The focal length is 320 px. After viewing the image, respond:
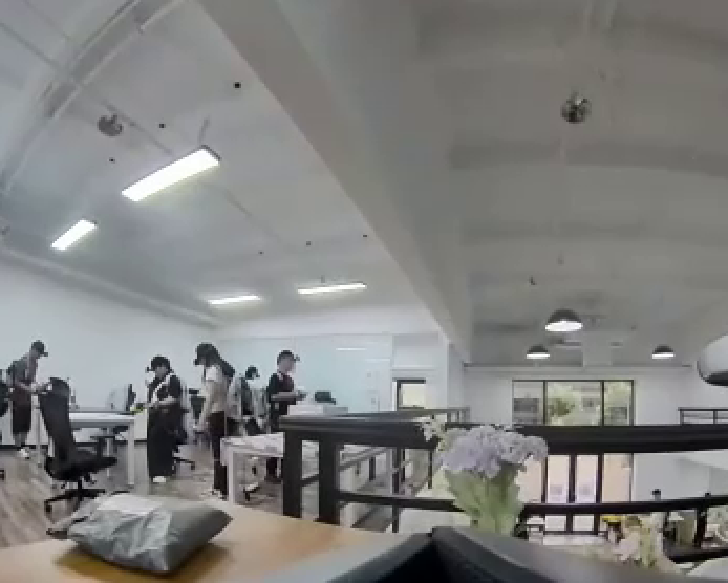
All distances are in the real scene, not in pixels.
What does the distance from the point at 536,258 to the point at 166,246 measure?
19.369ft

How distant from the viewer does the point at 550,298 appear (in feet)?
18.087

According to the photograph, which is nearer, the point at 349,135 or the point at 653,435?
the point at 653,435

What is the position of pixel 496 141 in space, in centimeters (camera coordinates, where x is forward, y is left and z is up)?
(285.3, -118.4, 147.9)

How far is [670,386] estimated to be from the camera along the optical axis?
4447 millimetres

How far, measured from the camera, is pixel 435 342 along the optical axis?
4.808m

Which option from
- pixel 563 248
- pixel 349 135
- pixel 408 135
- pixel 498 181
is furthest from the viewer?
pixel 563 248

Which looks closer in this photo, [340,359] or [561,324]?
[561,324]

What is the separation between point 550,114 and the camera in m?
2.415

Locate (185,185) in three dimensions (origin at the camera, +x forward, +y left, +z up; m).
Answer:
(3.719, 2.116, 1.331)

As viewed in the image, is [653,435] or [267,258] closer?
[653,435]

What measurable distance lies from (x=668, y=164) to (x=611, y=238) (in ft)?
4.827

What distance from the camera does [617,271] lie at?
427.0 cm

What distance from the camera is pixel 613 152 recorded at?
2.526 m

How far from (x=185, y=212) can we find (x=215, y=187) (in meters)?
0.833

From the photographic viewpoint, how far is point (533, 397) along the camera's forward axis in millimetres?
5390

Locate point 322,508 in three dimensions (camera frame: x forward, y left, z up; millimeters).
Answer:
(832, 153, -661)

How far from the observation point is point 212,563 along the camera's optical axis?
0.423m

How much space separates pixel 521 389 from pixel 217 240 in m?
6.056

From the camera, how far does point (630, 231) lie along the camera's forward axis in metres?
3.437

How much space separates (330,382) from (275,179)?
2.907m

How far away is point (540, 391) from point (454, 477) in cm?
627.2

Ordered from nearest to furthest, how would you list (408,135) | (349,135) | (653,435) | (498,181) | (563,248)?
(653,435) → (349,135) → (408,135) → (498,181) → (563,248)
